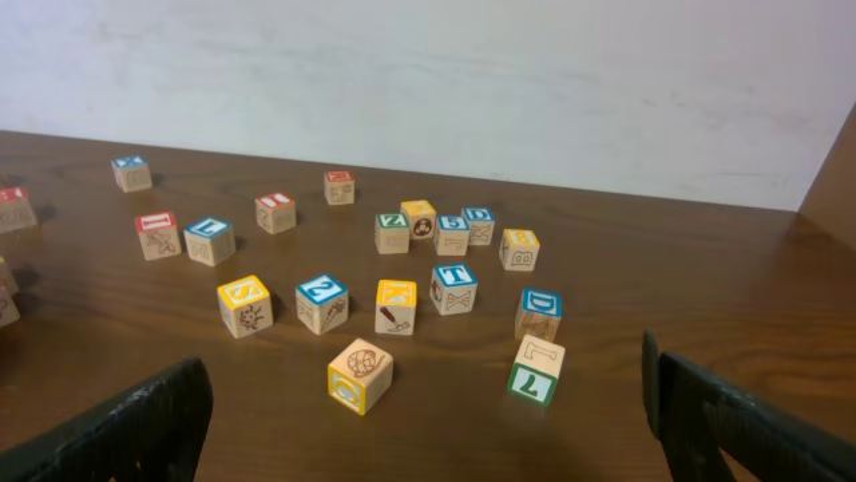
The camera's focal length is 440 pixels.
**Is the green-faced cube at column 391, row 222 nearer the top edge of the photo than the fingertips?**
Yes.

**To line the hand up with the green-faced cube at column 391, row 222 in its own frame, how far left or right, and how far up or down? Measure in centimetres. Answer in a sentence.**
In the tool frame, pointing the fingers straight at the green-faced cube at column 391, row 222 calls for a shift of 3.4 centimetres left and 9.1 centimetres down.

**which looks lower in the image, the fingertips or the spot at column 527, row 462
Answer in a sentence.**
In the image, the spot at column 527, row 462 appears lower than the fingertips.

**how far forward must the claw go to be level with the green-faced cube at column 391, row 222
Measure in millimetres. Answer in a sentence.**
Counting only the direction the gripper points, the green-faced cube at column 391, row 222 is ahead of the jaw tips by 322 millimetres.

